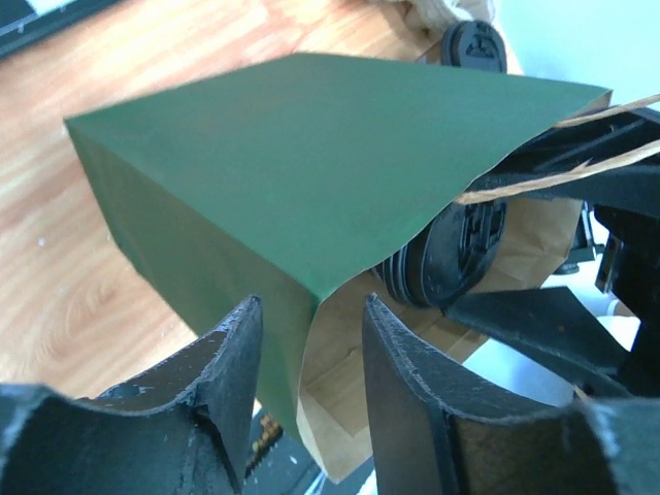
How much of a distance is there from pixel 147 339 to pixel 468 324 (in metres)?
0.266

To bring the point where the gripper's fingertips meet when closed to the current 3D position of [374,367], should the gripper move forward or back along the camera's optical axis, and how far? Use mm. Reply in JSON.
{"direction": "back", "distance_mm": 38}

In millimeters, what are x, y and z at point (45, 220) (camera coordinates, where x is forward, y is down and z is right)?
(337, -21, -221)

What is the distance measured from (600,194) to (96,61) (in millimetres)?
379

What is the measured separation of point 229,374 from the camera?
88 mm

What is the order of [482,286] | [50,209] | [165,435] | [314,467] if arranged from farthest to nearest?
1. [314,467]
2. [50,209]
3. [482,286]
4. [165,435]

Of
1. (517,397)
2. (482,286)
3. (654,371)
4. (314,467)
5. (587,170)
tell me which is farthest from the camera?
(314,467)

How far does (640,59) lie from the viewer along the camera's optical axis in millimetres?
638

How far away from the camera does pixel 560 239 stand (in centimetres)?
26.3

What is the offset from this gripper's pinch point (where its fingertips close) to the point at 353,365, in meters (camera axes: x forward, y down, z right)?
(0.124, 0.053, 0.020)

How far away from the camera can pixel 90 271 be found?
1.155ft

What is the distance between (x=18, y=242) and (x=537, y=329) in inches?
14.13

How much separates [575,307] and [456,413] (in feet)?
0.737

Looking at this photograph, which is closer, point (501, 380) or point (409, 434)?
point (409, 434)

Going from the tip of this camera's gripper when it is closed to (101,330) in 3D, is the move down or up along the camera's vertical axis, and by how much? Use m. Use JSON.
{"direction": "down", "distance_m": 0.048}

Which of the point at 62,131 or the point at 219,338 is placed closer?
the point at 219,338

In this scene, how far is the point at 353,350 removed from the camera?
0.283m

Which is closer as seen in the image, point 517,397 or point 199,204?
point 517,397

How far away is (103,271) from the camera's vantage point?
35.7cm

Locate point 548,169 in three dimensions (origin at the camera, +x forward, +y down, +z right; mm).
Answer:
(200, -35, 97)

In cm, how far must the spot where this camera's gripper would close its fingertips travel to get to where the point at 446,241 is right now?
10.0

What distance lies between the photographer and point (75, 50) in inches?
14.01

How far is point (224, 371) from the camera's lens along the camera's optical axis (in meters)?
0.085

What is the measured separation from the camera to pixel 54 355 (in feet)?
1.098

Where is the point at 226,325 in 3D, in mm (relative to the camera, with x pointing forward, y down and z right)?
(111, 19, -26)

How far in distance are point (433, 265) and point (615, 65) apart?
63.6 cm

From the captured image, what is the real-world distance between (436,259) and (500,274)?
7.1 cm
